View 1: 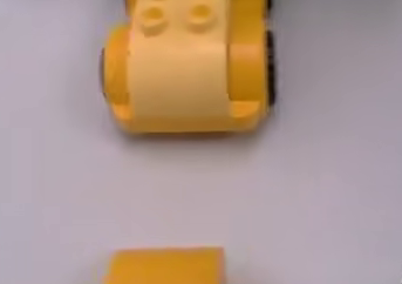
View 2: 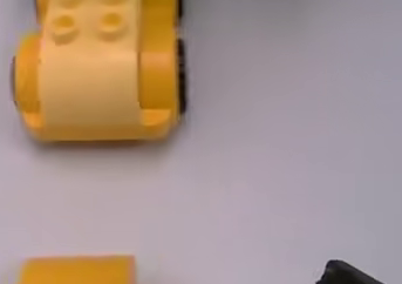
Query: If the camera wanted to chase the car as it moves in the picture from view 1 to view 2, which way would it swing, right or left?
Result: left
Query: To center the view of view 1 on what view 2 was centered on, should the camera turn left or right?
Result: right
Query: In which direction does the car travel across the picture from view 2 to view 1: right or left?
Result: right
